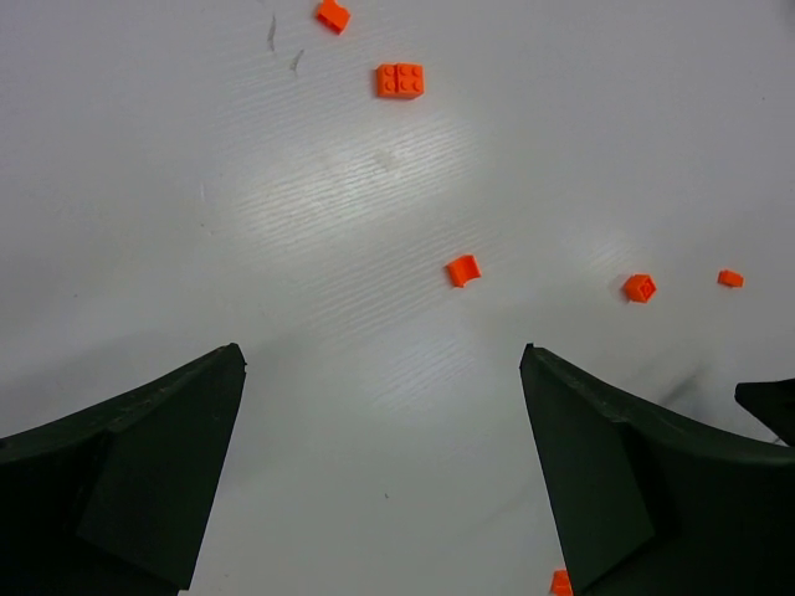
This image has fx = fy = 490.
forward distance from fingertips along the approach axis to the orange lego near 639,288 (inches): 6
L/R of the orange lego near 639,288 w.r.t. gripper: right
